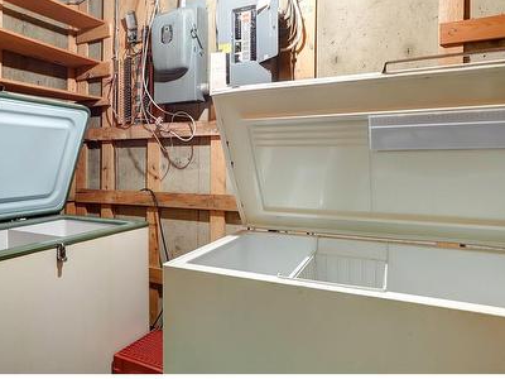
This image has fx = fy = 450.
Question: What's the distance from my viewpoint to the spot at 163,100? (in feet) Return JSON.
Answer: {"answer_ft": 8.5}

Question: How much greater is the camera distance to the wooden stud at pixel 107,114 than to the electrical wire bundle at pixel 292,8? (in feet) Return JSON.
Answer: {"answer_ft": 2.0}

Question: Estimate how far from the lens the black cable at pixel 164,248 is. (in feet) Return JSON.
Answer: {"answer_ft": 8.8}

